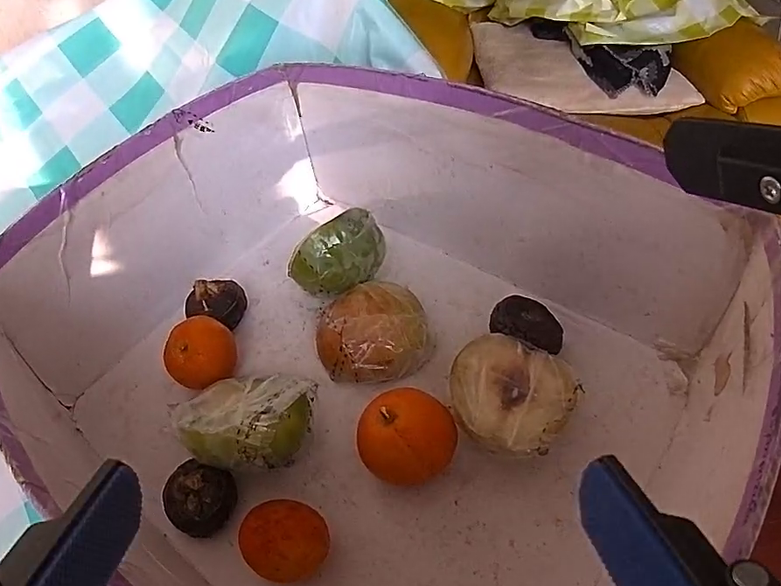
The dark round fruit located at (517,317) sits toward which compass direction, west or east, if this photo was taken with the camera level and looking north? Answer: east
If the picture loses rows of pixels from its bottom, does the dark round fruit located at (517,317) outlast the orange located at (405,436)? Answer: yes
